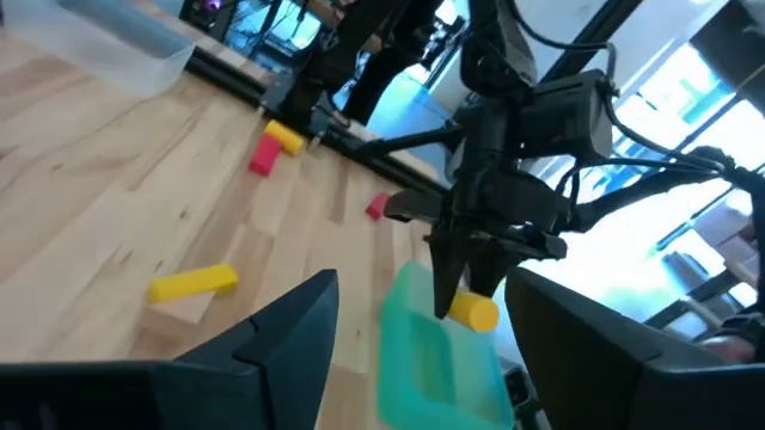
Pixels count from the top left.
jaws left of the teal tray at [442, 392]? (Y/N)
=> Y
Is the yellow block at [197, 281] on the right-hand or left-hand side of the teal tray at [442, 392] in this picture?
=> left
To get to the yellow block at [197, 281], what vertical direction in the photo does the teal tray at [442, 392] need to move in?
=> up
moving the gripper 20 cm forward: do the fingertips end up past the teal tray at [442, 392]? (Y/N)
=> N
Moving the gripper 46 cm ahead, are its fingertips left short of the yellow block at [197, 281]? (Y/N)
=> N
